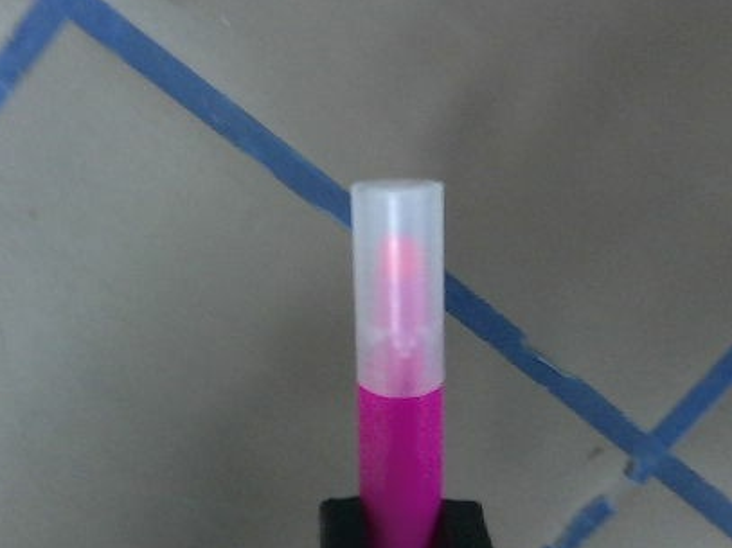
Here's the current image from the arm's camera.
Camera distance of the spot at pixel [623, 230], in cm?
26.7
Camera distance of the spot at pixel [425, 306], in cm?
14.7
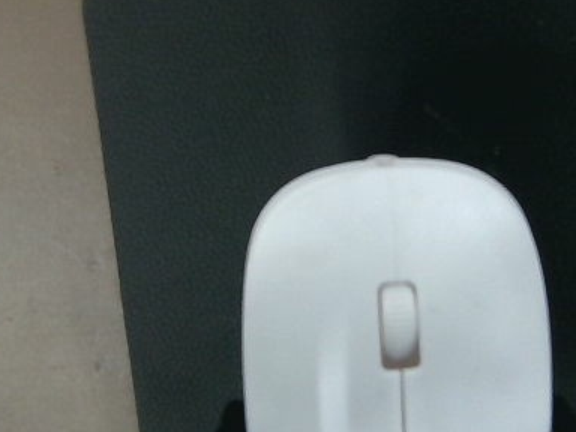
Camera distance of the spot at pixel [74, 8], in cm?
16.0
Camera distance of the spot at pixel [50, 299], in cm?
18.6
